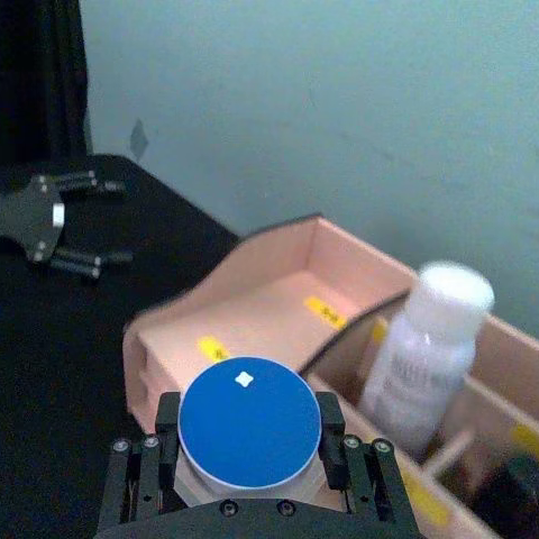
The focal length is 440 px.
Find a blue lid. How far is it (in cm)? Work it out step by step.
Pixel: (248, 421)
Edges: (179, 422), (320, 422)
Size in the image = 320 - 179 = 141 px
Physical size ≈ 4.6 cm
Distance from the camera = focal length * physical size / size in the image = 440 * 4.6 / 141 = 14.4 cm
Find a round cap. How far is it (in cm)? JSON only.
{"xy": [450, 300], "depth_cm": 20.2}
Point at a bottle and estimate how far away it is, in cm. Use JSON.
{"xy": [426, 354], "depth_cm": 21.7}
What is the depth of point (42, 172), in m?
0.744
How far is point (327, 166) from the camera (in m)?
0.475
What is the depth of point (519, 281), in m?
0.351
